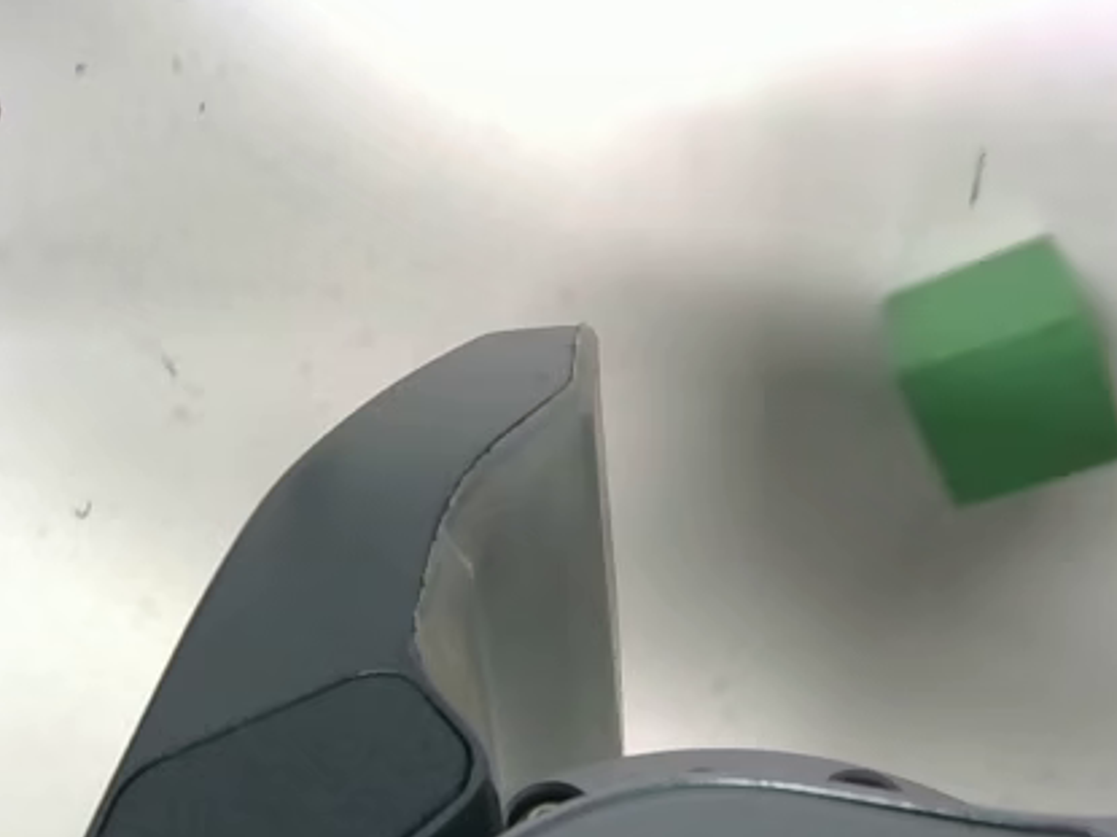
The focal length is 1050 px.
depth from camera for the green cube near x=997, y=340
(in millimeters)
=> About 217 millimeters.
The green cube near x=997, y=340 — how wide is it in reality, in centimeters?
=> I'd put it at 3.9 centimeters.
